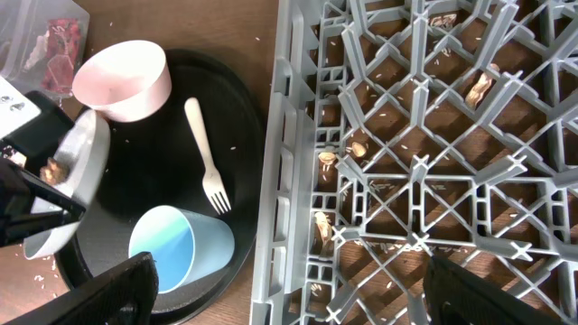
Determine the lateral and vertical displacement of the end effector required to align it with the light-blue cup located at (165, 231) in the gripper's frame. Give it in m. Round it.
The in-plane displacement from the gripper axis to the light-blue cup located at (165, 231) amounts to 0.12 meters left and 0.11 meters down.
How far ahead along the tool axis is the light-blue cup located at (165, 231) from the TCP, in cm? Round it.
I'd say 16 centimeters.
